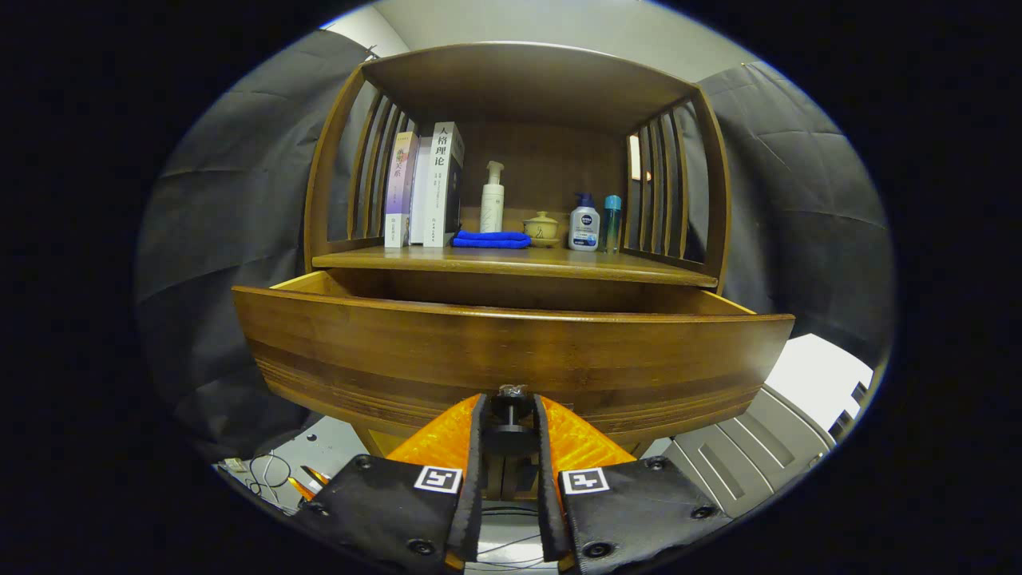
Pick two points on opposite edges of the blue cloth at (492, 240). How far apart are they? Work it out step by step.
True span ≈ 12.9 cm
Opposite edges: (453, 239), (530, 241)
Span in pixels = √((530 - 453)² + (241 - 239)²) = 77 px
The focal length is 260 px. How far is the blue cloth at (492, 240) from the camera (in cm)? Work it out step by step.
Depth = focal length · true span / span in pixels = 260 · 12.9 / 77 = 43.6 cm
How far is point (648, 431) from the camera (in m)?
0.161
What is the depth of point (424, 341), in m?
0.140
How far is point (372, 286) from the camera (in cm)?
34.5
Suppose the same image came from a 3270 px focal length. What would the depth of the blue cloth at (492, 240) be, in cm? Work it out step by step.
Depth = focal length · true span / span in pixels = 3270 · 12.9 / 77 = 547.8 cm
